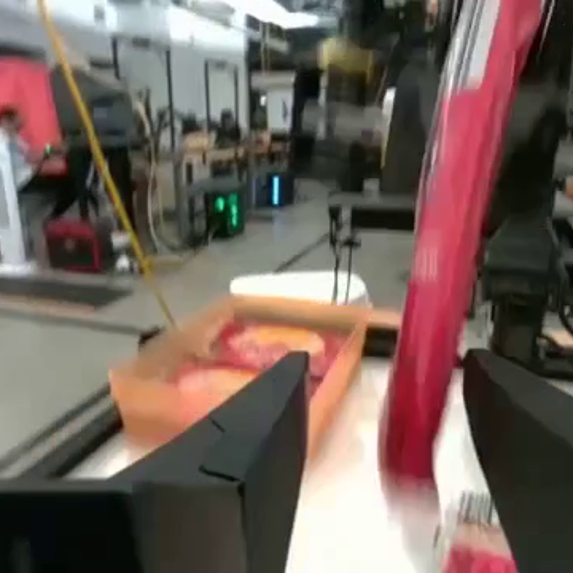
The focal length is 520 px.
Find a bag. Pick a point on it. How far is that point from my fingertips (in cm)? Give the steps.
Where the fingertips would meet: pixel (387, 381), depth: about 11.0 cm
Bag: pixel (78, 241), depth: about 384.3 cm
Forward = object depth - fingertip depth = 384.3 - 11.0 = 373.3 cm
Right of the fingertips: about -196.8 cm
Down from the fingertips: about -39.7 cm
Total distance = sqrt(forward^2 + right^2 + down^2) = sqrt(373.3^2 + (-196.8)^2 + (-39.7)^2) = 423.9 cm
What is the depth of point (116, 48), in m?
5.25
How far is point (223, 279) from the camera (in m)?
3.88
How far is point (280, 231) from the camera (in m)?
5.43
